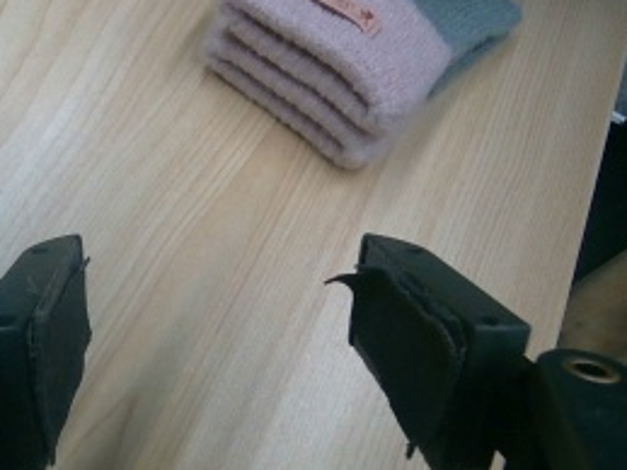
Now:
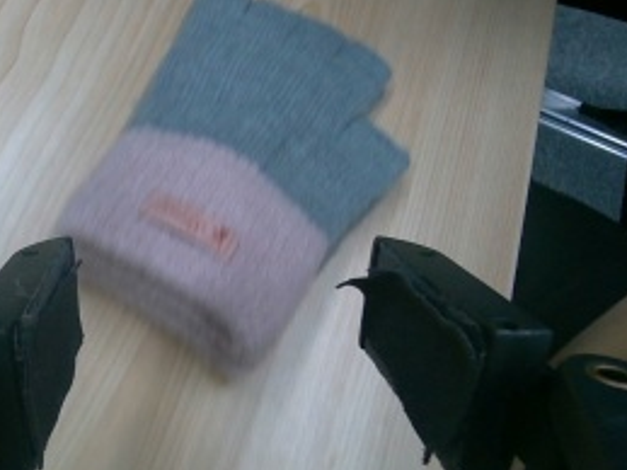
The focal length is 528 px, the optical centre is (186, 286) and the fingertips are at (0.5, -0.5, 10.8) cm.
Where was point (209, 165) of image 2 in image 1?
out of view
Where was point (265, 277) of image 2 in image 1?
[404, 56]
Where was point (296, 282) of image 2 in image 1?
[426, 72]
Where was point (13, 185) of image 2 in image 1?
out of view
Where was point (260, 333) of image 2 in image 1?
[394, 104]
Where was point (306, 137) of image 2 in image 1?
out of view
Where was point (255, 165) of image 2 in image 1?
out of view
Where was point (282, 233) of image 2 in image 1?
[416, 31]
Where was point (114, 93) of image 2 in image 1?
out of view
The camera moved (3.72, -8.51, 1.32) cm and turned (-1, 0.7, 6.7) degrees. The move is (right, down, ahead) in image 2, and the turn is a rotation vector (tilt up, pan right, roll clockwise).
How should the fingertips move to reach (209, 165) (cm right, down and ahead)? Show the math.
In image 1: out of view, so can't triangulate
Depth ≈ 17.5 cm
Right of the camera = (x − centre x) × depth / focal length = (209 − 186) × 17.5 / 528 = 0.8 cm
Down from the camera = (y − centre y) × depth / focal length = (165 − 286) × 17.5 / 528 = -4.0 cm
From the fingertips = (right, down, depth) − fingertips = (0.8, -4.0, 17.5) − (0.5, -0.5, 10.8) = (0.3, -3.5, 6.7) cm
Between the fingers? no
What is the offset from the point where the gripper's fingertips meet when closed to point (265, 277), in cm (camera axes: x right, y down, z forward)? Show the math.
In image 1: (404, 56)
Lens distortion: small
Corrected for the turn = (404, 56) rotated by (1, -0.7, -6.7) degrees = (369, 22)
Disparity in y = 22 − 277 = -255 px
Pixels from centre = 22 − 286 = -264 px
Depth = (focal length × move down − pixels from centre × move ahead) / disparity = (528 × (-8.51) − (-264) × 1.32) / (-255) = (-4493.28 − (-348.48)) / (-255) = -4144.8 / (-255) = 16.3 cm
Right of the camera = (x − centre x) × depth / focal length = (265 − 186) × 16.3 / 528 = 2.4 cm
Down from the camera = (y − centre y) × depth / focal length = (277 − 286) × 16.3 / 528 = -0.3 cm
From the fingertips = (right, down, depth) − fingertips = (2.4, -0.3, 16.3) − (0.5, -0.5, 10.8) = (1.9, 0.2, 5.5) cm
Between the fingers? no
